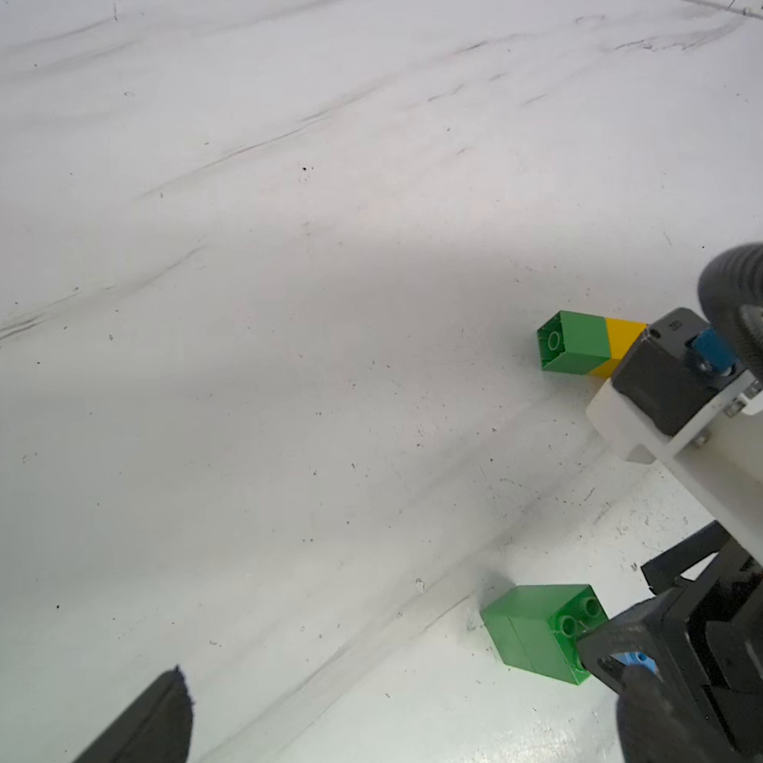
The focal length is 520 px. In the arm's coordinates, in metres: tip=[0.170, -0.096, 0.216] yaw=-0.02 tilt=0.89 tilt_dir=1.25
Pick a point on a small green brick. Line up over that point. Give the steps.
Small green brick: pixel (535, 621)
Spot straight below the gripper: (254, 638)
Error right in the picture ≈ 0.133 m
Error up in the picture ≈ 0.007 m
Picture right, in the arm's axes = (cos(yaw), sin(yaw)) = (cos(-0.02), sin(-0.02)) = (1.000, -0.020)
Picture up, in the arm's axes = (-sin(yaw), cos(yaw)) = (0.020, 1.000)
Move = error right · picture right + error up · picture up = 0.133 · (1.000, -0.020) + 0.007 · (0.020, 1.000) = (0.133, 0.004) m
Target = tip + move = (0.170, -0.096) + (0.133, 0.004) = (0.303, -0.092) m
Distance to move = √(0.133² + 0.004²) = 0.133 m
Already lined up (within 0.02 m)? 0.133 ≥ 0.02, so no
